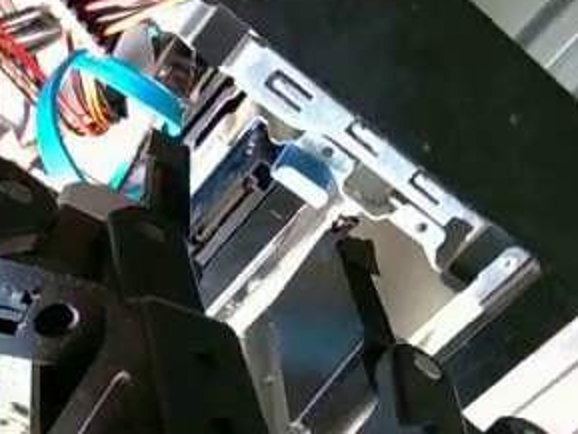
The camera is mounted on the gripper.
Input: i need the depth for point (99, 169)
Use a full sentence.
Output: From the lens, point (99, 169) is about 14.6in away.
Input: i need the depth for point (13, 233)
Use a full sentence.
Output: From the lens, point (13, 233) is about 3.8in away.
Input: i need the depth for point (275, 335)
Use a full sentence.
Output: From the lens, point (275, 335) is about 6.0in away.
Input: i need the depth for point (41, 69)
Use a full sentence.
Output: From the lens, point (41, 69) is about 11.2in away.
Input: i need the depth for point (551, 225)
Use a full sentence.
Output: From the lens, point (551, 225) is about 8.4in away.
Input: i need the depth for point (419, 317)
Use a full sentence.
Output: From the lens, point (419, 317) is about 9.6in away.
